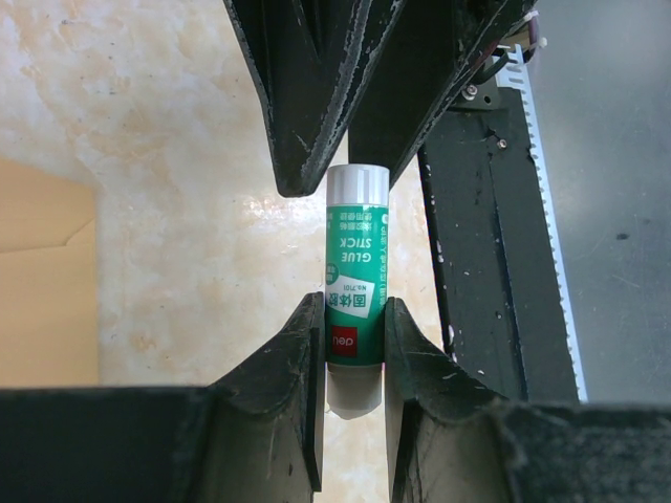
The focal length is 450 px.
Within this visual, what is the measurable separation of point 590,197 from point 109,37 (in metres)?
0.42

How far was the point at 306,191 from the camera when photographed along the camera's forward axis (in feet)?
0.43

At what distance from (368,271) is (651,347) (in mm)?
412

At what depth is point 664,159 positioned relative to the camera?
47.5 cm

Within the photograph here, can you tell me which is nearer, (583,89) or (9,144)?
(9,144)

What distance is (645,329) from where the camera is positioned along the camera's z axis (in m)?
0.41

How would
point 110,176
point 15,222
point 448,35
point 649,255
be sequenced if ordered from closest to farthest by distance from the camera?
point 448,35 < point 15,222 < point 110,176 < point 649,255

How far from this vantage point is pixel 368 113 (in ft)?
0.50

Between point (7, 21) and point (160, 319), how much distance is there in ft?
0.66

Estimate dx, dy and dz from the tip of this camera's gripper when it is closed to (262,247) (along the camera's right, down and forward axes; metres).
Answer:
(-0.055, -0.022, 0.158)

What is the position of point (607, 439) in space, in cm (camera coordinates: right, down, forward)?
(1.9, 1.3, 3.0)

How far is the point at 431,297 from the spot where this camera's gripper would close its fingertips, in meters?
0.21

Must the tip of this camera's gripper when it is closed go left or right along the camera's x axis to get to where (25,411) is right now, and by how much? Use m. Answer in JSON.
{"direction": "left", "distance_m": 0.029}

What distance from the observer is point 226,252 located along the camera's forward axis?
0.978 ft

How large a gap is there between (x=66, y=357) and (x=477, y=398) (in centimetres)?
25.5

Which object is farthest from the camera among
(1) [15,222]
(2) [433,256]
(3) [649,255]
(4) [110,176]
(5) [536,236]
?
(3) [649,255]

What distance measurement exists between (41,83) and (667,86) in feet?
2.01

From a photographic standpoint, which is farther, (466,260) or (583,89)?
(583,89)

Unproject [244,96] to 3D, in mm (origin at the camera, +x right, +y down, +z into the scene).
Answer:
(-64, -110, 324)

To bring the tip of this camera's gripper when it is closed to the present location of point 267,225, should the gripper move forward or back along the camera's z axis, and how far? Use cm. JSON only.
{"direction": "forward", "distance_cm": 16.2}

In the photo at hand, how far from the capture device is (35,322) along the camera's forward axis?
0.833ft

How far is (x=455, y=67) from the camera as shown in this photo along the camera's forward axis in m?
0.13

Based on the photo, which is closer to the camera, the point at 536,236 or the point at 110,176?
the point at 110,176

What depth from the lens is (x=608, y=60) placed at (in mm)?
475

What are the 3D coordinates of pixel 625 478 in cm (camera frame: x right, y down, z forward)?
(1.9, 1.5, 2.9)

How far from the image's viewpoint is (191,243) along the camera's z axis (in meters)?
0.29

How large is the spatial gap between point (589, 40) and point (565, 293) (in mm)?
285
